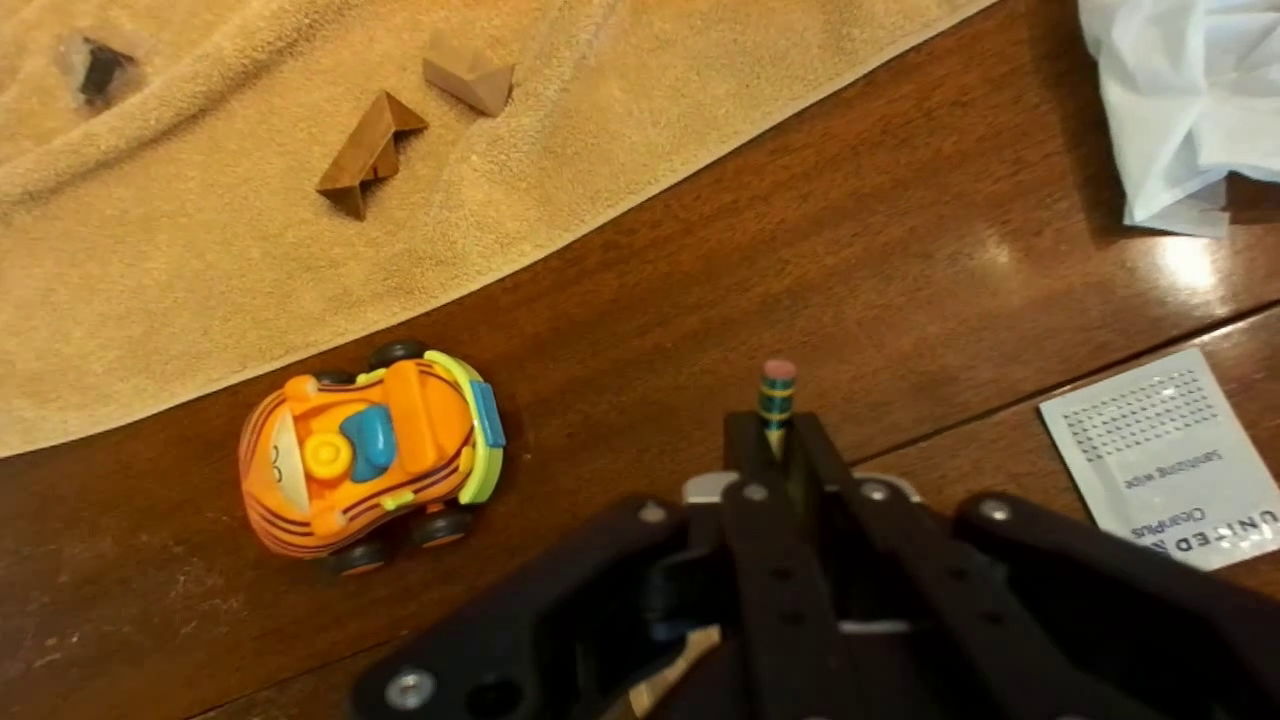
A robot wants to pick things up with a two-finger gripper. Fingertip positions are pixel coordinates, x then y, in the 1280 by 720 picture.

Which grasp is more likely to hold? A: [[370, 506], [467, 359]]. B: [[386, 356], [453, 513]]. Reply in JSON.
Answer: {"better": "B", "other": "finger_hits_object"}

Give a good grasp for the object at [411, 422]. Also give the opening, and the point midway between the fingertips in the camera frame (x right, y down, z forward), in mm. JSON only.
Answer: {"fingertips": [[342, 355], [394, 545]], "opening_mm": 90, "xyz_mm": [-124, 37, 328]}

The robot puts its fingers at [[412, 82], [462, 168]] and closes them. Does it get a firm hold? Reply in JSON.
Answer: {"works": false, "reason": "slips"}

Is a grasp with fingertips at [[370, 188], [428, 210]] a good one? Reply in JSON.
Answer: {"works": false, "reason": "finger_hits_object"}

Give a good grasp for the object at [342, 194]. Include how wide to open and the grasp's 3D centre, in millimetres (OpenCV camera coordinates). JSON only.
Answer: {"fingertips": [[333, 218], [413, 97]], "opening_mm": 77, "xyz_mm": [-143, -110, 388]}

